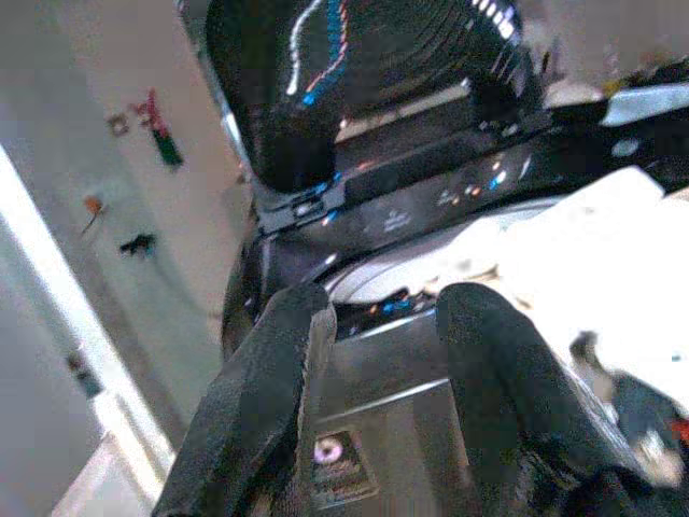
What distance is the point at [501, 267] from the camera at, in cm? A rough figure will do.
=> 30 centimeters
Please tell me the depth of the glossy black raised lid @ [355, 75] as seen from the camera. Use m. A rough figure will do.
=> 0.60 meters
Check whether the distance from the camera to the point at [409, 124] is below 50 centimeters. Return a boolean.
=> false
